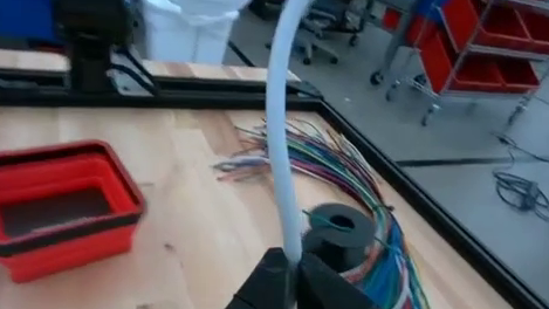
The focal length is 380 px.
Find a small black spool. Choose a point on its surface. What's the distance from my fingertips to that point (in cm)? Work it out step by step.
Where the fingertips would meet: pixel (293, 266), depth ~ 10.9 cm
Small black spool: pixel (340, 237), depth ~ 35.5 cm
Ahead = object depth - fingertip depth = 35.5 - 10.9 = 24.6 cm
Right of the fingertips ~ 6.7 cm
Down from the fingertips ~ 1.4 cm
Distance = sqrt(ahead**2 + right**2 + down**2) = sqrt(24.6**2 + 6.7**2 + 1.4**2) = 25.5 cm
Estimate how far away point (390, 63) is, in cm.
317.1
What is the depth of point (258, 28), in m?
3.93
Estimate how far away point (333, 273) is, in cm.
8.9
